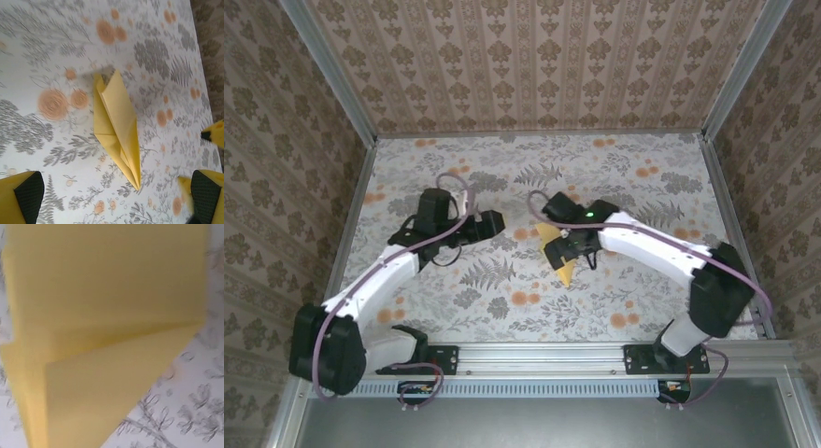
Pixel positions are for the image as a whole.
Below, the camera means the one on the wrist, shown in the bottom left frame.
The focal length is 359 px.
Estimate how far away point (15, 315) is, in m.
0.185
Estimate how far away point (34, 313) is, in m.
0.184
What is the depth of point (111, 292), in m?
0.186
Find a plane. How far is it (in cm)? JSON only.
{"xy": [103, 293], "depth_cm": 18.6}
